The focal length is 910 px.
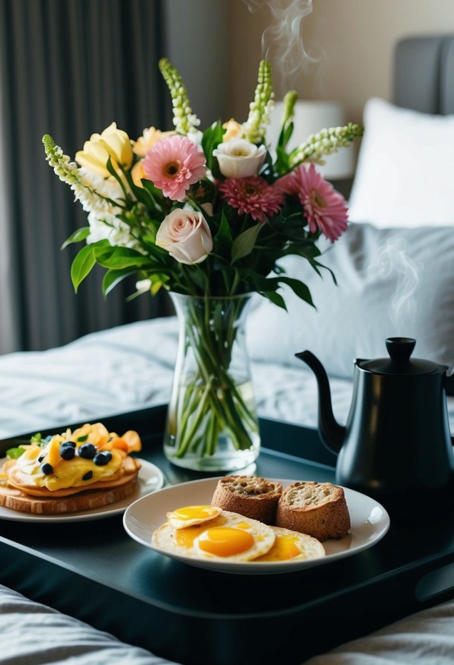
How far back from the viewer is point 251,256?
1.35 meters

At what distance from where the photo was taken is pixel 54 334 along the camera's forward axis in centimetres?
350

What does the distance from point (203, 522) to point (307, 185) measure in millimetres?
553

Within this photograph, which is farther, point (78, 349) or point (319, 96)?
point (319, 96)

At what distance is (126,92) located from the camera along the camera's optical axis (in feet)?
12.1

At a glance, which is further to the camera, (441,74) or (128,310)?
(128,310)

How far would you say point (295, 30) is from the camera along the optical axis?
1.79m

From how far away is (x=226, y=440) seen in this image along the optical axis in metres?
1.42

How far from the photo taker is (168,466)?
4.87 ft

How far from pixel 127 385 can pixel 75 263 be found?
669 millimetres

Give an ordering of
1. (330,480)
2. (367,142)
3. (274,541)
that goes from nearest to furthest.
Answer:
(274,541)
(330,480)
(367,142)

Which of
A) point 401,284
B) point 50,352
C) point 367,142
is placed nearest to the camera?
point 401,284

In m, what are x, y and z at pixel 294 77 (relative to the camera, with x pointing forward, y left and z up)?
(3.66, -0.27, 1.03)

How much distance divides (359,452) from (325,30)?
8.89 ft

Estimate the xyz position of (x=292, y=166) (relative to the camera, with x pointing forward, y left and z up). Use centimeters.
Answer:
(140, -10, 26)

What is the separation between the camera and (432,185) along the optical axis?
2505mm

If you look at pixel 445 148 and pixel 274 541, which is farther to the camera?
pixel 445 148

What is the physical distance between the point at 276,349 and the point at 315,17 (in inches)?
74.2

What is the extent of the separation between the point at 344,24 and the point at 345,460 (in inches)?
104

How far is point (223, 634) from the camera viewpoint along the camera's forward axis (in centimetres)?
84

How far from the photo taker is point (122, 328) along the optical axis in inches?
102

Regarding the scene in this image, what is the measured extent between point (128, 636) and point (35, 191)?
2.62 metres

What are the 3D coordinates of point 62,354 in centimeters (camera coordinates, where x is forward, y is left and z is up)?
(237, 43, -6)
